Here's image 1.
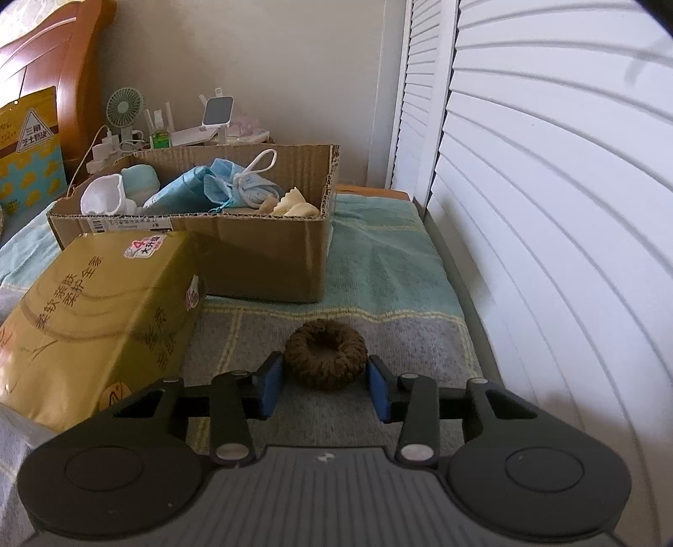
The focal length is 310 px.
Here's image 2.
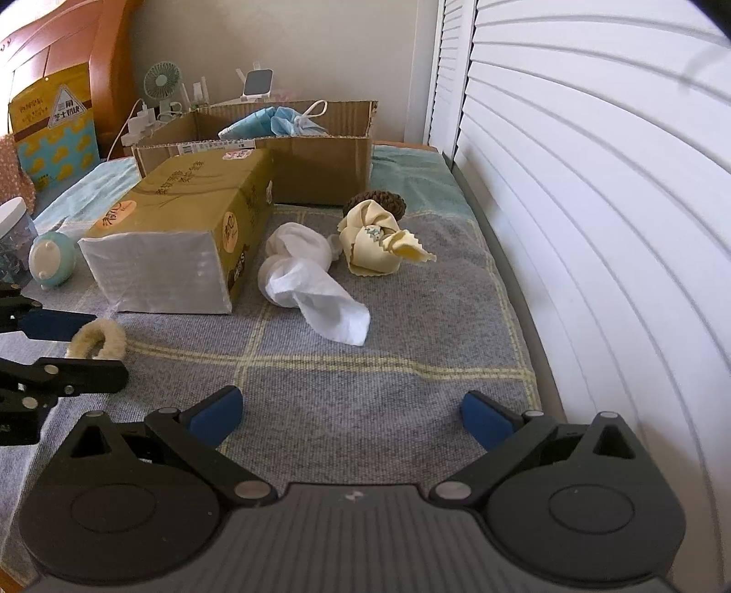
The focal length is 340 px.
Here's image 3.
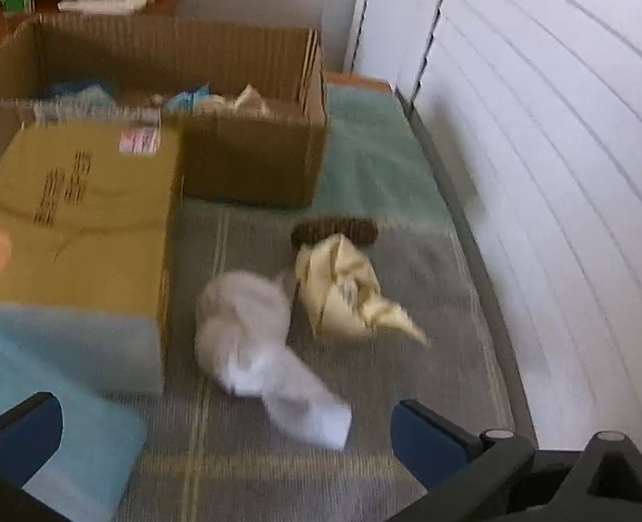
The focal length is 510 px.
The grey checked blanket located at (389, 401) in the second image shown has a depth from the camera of 15.1 centimetres.
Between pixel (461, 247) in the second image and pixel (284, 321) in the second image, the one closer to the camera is pixel (284, 321) in the second image.
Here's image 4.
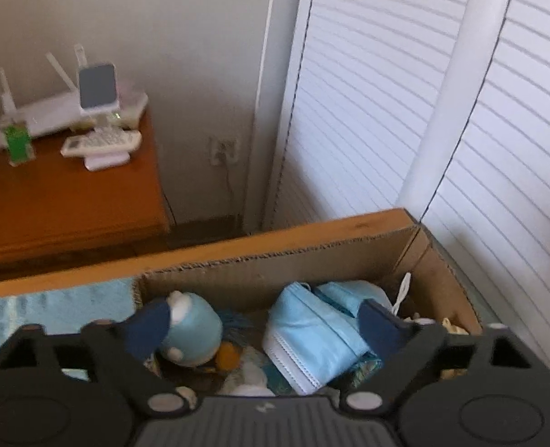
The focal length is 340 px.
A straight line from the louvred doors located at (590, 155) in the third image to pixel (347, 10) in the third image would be 79.4 centimetres long.
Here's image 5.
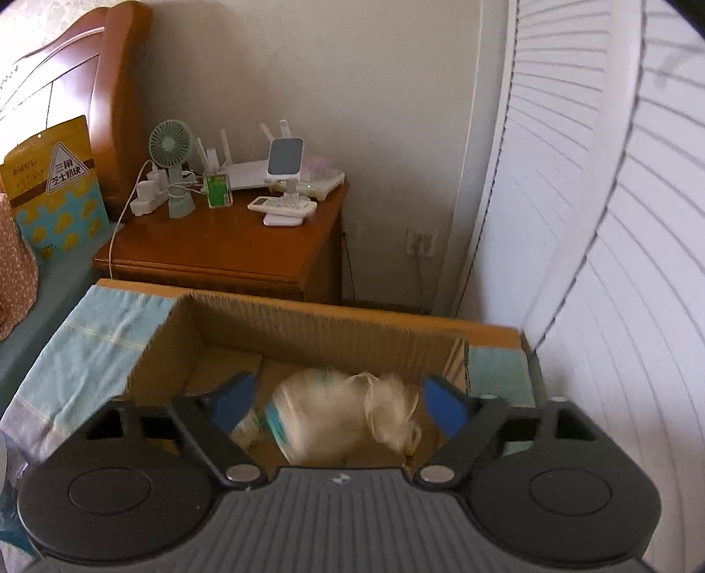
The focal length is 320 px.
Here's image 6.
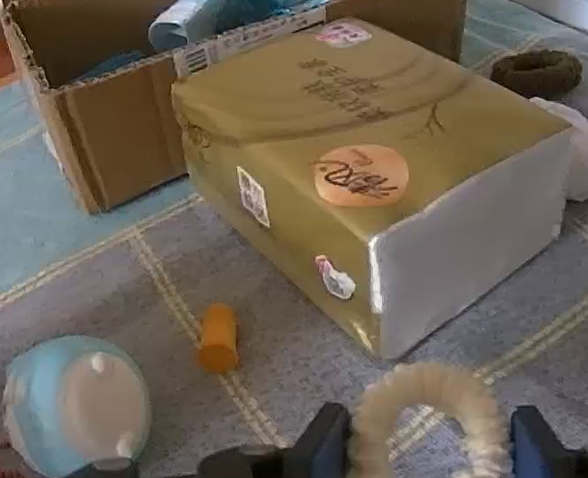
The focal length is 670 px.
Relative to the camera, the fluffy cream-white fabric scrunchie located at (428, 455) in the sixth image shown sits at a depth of 19.4 centimetres.
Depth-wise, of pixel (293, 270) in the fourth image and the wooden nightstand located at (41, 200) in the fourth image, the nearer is pixel (293, 270) in the fourth image.
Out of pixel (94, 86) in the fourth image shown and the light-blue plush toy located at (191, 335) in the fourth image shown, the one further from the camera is pixel (94, 86) in the fourth image shown.
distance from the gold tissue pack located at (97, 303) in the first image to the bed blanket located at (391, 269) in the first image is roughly 19.4 centimetres
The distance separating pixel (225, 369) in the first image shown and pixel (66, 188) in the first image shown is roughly 87.0 centimetres.
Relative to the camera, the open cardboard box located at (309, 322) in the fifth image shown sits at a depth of 24.1 centimetres.
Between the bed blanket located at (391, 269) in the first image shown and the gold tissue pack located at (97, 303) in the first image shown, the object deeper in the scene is the bed blanket.
